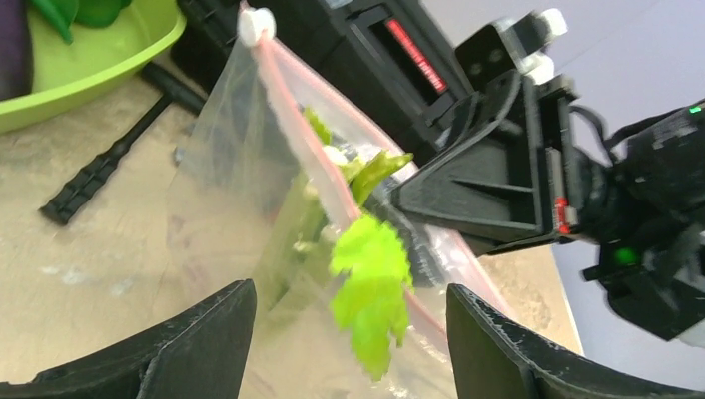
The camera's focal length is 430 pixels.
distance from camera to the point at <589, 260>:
85.8 centimeters
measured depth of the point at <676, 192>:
24.9 centimeters
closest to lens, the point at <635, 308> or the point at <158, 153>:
the point at <635, 308>
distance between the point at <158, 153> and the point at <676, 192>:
45.1 centimeters
